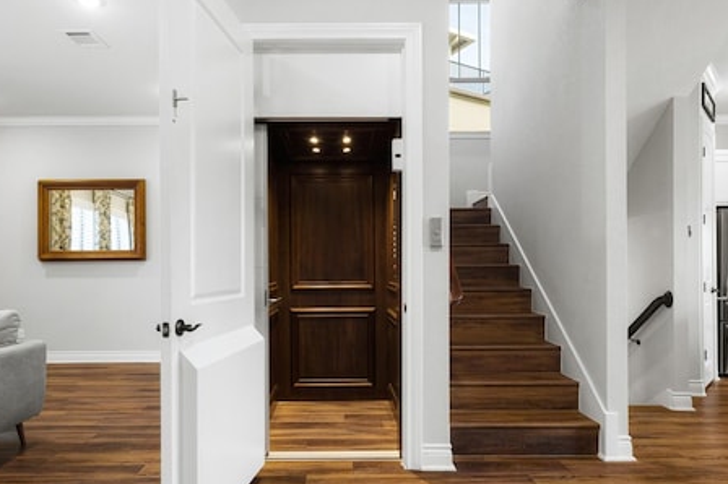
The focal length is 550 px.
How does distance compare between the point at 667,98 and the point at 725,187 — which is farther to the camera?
the point at 725,187

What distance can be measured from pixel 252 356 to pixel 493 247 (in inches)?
109

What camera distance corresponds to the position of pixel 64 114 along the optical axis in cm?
559

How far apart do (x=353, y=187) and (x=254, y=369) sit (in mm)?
2266

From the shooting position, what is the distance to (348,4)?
2936 millimetres

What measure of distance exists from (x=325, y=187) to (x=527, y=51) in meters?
1.90

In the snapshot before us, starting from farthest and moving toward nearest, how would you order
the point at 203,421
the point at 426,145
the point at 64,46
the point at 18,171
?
1. the point at 18,171
2. the point at 64,46
3. the point at 426,145
4. the point at 203,421

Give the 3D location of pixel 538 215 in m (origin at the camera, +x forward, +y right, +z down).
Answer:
(4.18, 1.28, -0.19)

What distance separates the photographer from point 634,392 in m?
4.38

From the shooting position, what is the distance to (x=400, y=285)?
3.12m

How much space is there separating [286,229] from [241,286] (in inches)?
75.5

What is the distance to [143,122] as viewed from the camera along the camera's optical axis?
5.79 metres

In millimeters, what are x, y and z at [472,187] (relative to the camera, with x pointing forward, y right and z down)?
(6443, 1220, -618)

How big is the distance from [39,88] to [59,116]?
0.86 meters

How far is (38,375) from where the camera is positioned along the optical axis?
310 centimetres

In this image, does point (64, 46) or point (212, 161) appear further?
point (64, 46)

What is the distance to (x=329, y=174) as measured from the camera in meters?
4.52

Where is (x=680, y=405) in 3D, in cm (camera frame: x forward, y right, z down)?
(426, 234, 122)

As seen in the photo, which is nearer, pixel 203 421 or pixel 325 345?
pixel 203 421

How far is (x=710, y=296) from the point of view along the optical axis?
16.9 ft

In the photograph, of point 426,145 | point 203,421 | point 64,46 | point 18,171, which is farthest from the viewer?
point 18,171

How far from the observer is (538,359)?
3637 mm

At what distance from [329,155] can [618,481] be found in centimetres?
290
